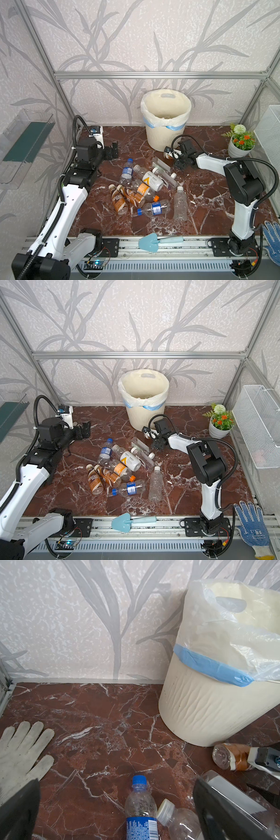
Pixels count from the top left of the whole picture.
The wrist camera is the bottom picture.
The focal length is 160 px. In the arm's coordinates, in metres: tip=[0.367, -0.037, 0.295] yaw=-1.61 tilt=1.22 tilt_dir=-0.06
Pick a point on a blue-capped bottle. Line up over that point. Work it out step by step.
Blue-capped bottle: pixel (141, 802)
Spot straight below the gripper: (105, 837)
Error right in the image ≈ 0.063 m
Error up in the image ≈ 0.043 m
Image right, in the arm's axes = (cos(yaw), sin(yaw)) = (cos(-1.61), sin(-1.61)) = (-0.039, -0.999)
Image up, in the arm's axes = (-sin(yaw), cos(yaw)) = (0.999, -0.039)
Move = error right × image right + error up × image up = 0.063 × (-0.039, -0.999) + 0.043 × (0.999, -0.039) = (0.040, -0.065) m
New position = tip + move = (0.367, -0.037) + (0.040, -0.065) = (0.407, -0.102) m
Length of the move = √(0.040² + (-0.065)²) = 0.076 m
Lined up already (within 0.02 m)? 0.076 ≥ 0.02, so no
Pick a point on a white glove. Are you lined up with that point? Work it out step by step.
White glove: pixel (14, 753)
Spot straight below the gripper: (105, 837)
Error right in the image ≈ -0.222 m
Error up in the image ≈ 0.143 m
Image right, in the arm's axes = (cos(yaw), sin(yaw)) = (cos(-1.61), sin(-1.61)) = (-0.039, -0.999)
Image up, in the arm's axes = (-sin(yaw), cos(yaw)) = (0.999, -0.039)
Move = error right × image right + error up × image up = -0.222 × (-0.039, -0.999) + 0.143 × (0.999, -0.039) = (0.152, 0.216) m
New position = tip + move = (0.367, -0.037) + (0.152, 0.216) = (0.519, 0.179) m
Length of the move = √(0.152² + 0.216²) = 0.264 m
Lined up (within 0.02 m)? 0.264 ≥ 0.02, so no
